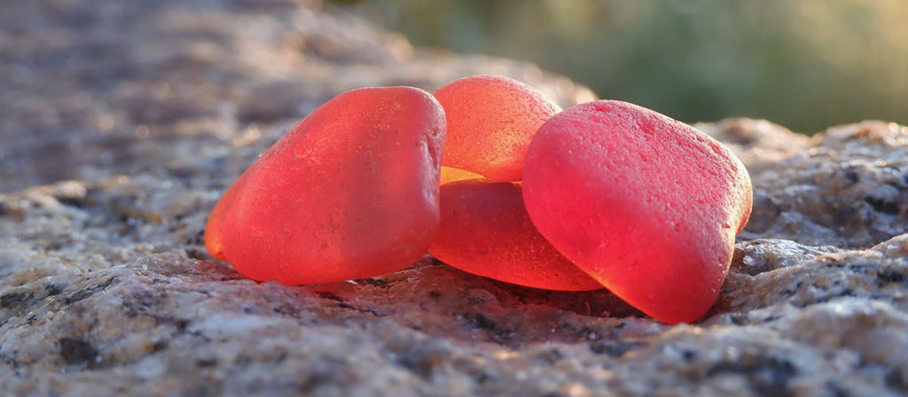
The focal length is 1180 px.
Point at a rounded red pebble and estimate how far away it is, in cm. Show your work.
Position in the image: (338, 193)
Edge pixels: (225, 260), (443, 127)
Size in the image = √((443 - 225)² + (260 - 127)²) = 255 px
Real size ≈ 2.1 cm
Distance = focal length × real size / size in the image = 1180 × 2.1 / 255 = 9.7 cm
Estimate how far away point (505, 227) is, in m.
0.099
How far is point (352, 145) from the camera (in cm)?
9.8
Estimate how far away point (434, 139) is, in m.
0.097
